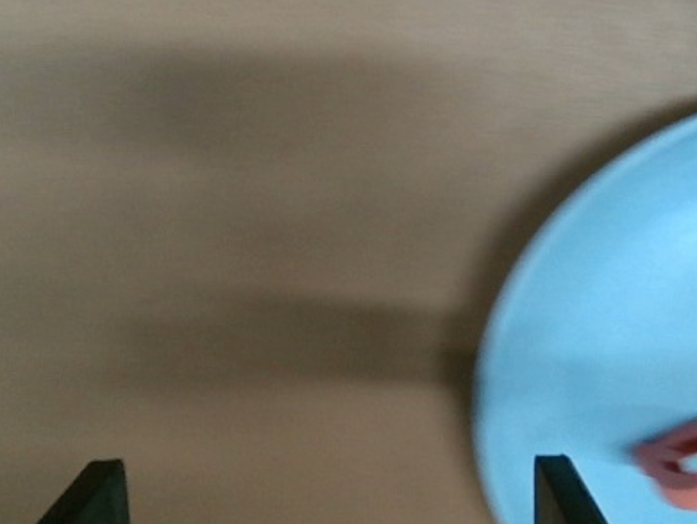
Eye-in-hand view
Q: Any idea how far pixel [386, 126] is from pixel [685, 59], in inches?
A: around 3.7 in
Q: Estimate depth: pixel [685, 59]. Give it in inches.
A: around 8.1 in
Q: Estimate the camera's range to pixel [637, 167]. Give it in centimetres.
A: around 19.5 cm
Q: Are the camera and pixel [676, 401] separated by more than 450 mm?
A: no
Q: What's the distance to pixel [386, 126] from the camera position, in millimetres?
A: around 222 mm
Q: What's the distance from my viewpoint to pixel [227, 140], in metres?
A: around 0.229 m
